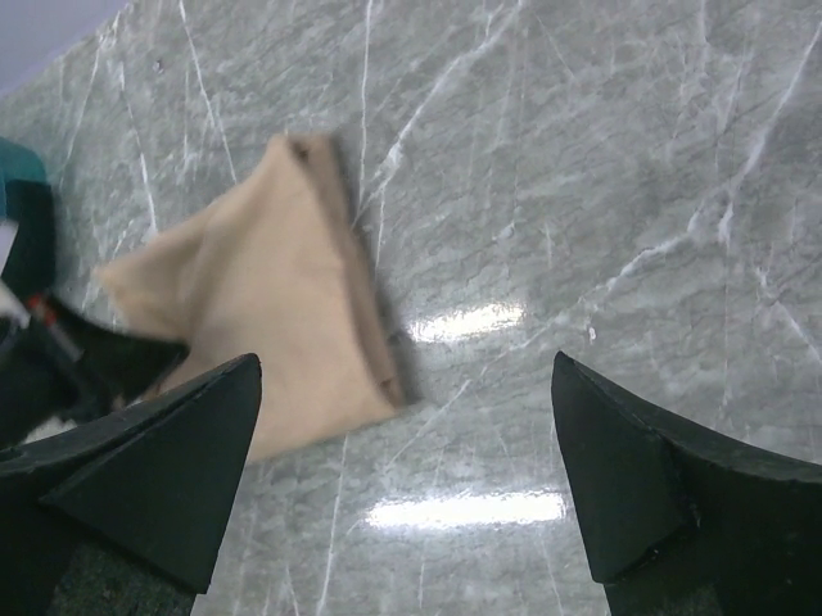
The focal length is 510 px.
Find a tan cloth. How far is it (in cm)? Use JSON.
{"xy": [261, 275], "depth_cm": 41.3}
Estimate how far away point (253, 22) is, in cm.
43.6
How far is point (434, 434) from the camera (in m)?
0.340
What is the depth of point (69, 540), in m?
0.070
